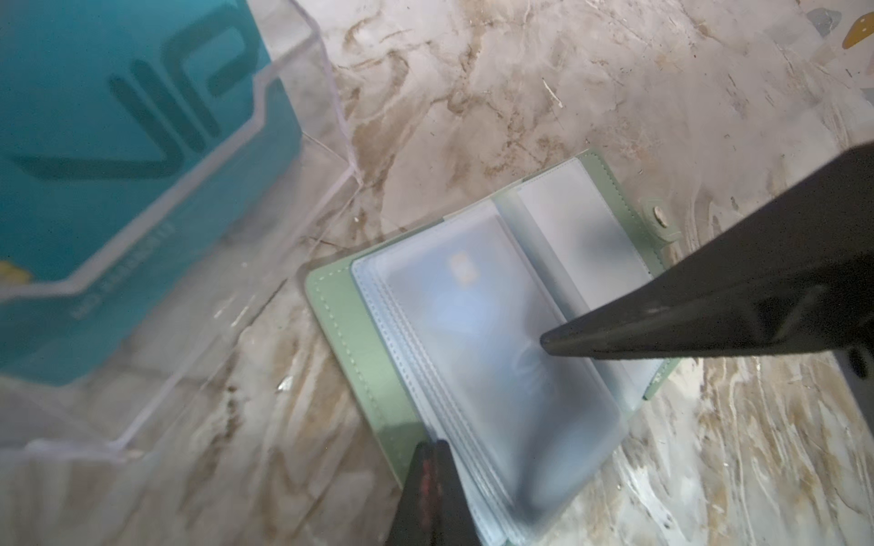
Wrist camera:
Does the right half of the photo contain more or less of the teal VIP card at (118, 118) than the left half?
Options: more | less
less
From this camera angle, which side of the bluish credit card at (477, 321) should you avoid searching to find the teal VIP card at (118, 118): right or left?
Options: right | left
right
